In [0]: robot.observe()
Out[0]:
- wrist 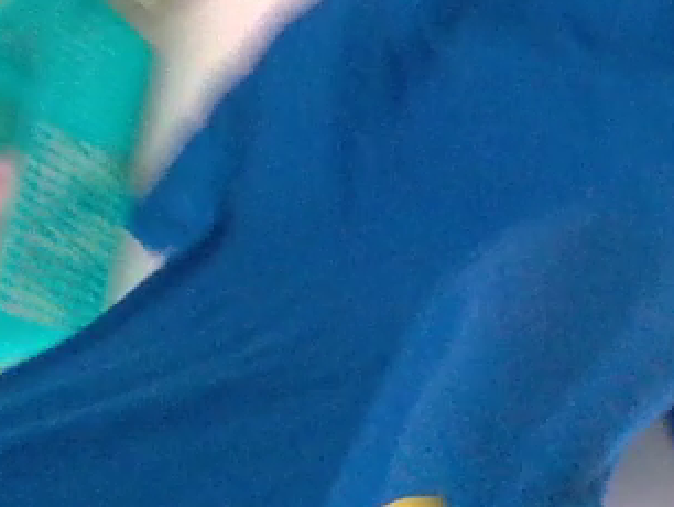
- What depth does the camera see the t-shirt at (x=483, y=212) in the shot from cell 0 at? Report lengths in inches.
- The t-shirt at (x=483, y=212) in the shot from cell 0 sits about 16.5 inches away.
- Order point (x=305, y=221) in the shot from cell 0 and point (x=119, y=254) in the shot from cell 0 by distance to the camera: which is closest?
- Point (x=305, y=221) in the shot from cell 0 sits closer.
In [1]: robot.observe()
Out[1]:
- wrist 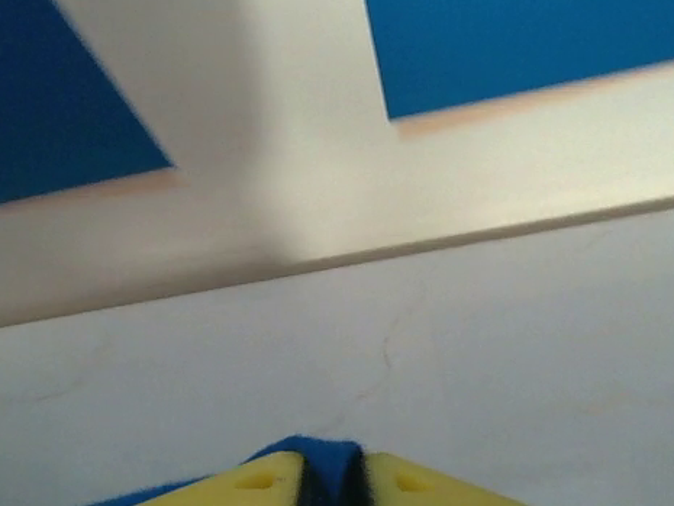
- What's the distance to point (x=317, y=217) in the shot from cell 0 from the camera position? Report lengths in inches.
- 20.0 inches from the camera.
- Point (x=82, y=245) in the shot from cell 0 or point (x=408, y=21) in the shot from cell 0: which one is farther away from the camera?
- Point (x=82, y=245) in the shot from cell 0, I'd say.
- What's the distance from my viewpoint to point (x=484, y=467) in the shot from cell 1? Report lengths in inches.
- I'd say 12.8 inches.
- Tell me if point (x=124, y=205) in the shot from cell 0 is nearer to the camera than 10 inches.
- no
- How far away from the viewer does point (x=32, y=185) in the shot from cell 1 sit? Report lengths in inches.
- Roughly 12.7 inches from the viewpoint.
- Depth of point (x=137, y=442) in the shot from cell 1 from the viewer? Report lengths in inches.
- 14.9 inches from the camera.
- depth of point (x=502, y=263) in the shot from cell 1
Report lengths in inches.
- Looks like 15.4 inches.
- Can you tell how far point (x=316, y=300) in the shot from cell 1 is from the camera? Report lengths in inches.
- It's about 16.0 inches away.
